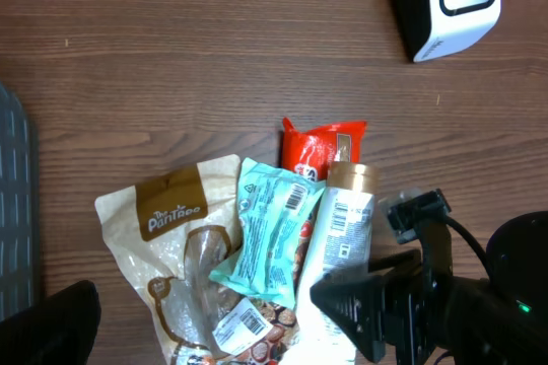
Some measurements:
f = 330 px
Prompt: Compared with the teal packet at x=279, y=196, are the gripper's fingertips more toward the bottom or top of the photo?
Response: bottom

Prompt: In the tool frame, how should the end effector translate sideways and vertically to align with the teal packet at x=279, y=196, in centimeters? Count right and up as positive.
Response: [+1, -8]

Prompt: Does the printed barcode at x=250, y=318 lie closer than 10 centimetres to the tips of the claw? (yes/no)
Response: no

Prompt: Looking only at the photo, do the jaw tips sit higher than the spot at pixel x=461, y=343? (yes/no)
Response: yes

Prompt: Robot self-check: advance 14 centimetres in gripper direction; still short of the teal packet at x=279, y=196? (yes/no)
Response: yes

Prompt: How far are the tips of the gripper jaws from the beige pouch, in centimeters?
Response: 24

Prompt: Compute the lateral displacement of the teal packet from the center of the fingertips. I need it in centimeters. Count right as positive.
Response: +1

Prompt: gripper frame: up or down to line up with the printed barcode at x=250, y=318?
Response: down

